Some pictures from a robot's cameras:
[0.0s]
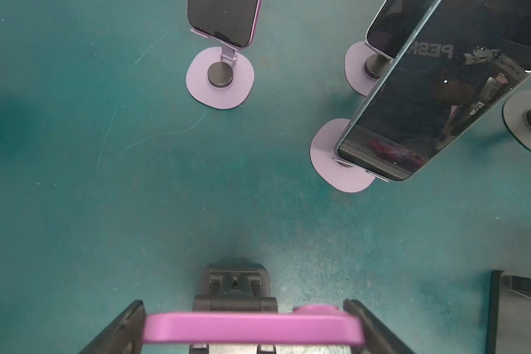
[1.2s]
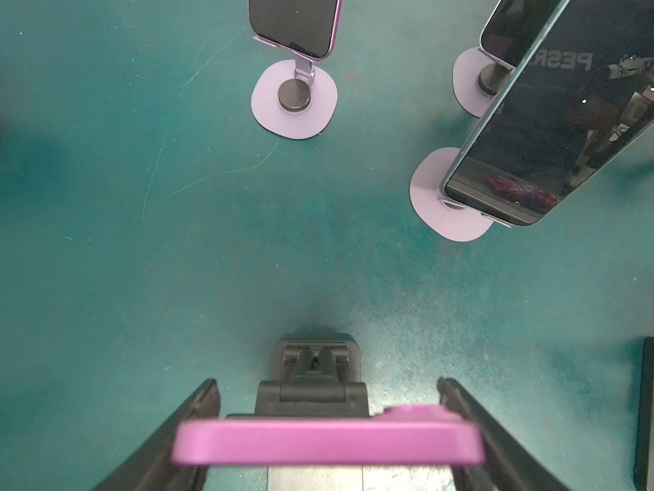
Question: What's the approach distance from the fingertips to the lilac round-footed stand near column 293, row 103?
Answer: 23.3 cm.

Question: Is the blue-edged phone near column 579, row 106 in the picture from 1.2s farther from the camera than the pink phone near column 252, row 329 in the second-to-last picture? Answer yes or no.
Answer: Yes.

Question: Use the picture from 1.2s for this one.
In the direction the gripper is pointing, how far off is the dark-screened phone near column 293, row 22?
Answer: 18.6 cm.

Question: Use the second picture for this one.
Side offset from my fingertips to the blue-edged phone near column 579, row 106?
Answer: Right 13.0 cm.

